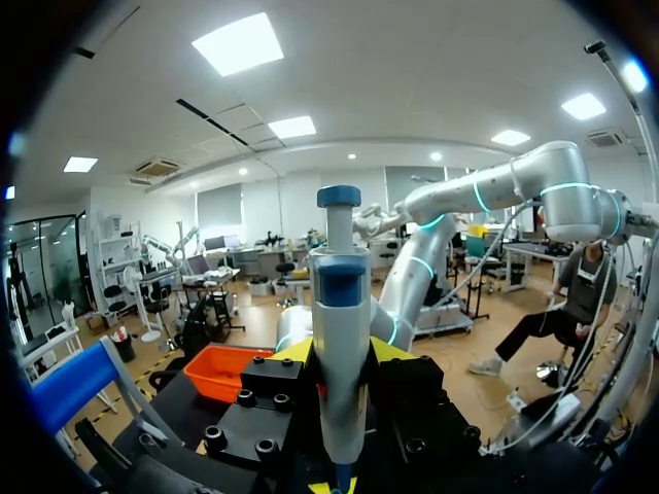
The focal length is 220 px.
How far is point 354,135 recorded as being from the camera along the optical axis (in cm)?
322.5

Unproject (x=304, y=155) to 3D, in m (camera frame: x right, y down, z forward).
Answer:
(-0.675, -1.929, 3.788)

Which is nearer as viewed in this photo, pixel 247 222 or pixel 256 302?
pixel 256 302

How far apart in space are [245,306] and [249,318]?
1.796 feet

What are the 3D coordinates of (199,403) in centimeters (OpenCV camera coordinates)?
(-37.0, 38.4, 38.8)

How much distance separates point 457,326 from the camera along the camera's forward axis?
1915 mm

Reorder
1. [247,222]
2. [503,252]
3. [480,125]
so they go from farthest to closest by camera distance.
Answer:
[247,222] → [503,252] → [480,125]

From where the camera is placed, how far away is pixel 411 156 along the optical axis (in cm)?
411.8

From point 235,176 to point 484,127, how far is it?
5.01 m

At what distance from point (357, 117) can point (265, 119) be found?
1.26 metres

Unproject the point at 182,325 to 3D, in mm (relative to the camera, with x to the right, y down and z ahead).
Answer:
(-2099, 909, 2268)

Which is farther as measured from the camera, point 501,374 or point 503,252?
point 503,252

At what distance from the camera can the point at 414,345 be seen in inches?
73.53

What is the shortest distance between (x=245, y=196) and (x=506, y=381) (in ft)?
19.12

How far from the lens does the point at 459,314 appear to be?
6.707ft

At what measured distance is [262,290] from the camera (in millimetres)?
3626

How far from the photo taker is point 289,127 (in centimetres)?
259.6

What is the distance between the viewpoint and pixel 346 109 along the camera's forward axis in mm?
2329

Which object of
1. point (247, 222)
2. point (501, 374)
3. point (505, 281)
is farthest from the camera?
point (247, 222)

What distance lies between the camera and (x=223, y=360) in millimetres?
536

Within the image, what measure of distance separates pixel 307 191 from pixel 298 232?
981 millimetres

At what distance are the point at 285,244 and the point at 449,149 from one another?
12.892 feet
